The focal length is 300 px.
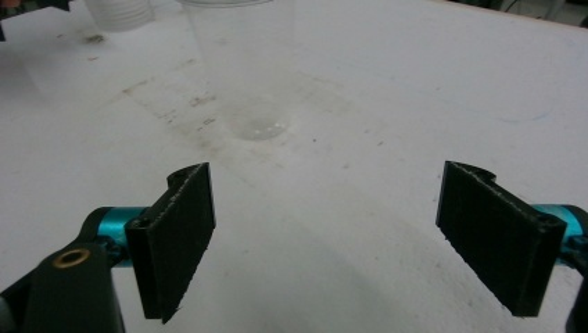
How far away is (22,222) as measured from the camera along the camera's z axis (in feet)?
0.566

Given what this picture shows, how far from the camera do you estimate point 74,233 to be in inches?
6.55

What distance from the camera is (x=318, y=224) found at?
0.164 m

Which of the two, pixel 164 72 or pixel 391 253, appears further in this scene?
pixel 164 72

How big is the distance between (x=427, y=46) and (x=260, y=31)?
21.2cm

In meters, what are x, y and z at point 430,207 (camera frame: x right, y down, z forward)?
(0.076, 0.023, 0.167)

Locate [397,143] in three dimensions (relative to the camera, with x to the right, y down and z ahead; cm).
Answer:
(7.0, -1.5, 20.4)

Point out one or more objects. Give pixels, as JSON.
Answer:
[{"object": "clear plastic cup", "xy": [239, 63]}]

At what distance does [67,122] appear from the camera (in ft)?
0.781

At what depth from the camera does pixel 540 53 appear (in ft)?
0.916

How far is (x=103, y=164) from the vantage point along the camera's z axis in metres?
0.203

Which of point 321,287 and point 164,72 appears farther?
point 164,72

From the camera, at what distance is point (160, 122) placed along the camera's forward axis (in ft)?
0.763

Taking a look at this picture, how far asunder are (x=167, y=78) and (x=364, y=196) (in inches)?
8.41

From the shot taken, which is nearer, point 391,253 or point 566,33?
point 391,253

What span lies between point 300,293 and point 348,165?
0.281 feet

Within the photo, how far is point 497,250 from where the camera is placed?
74 millimetres

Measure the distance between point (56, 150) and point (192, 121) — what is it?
97mm
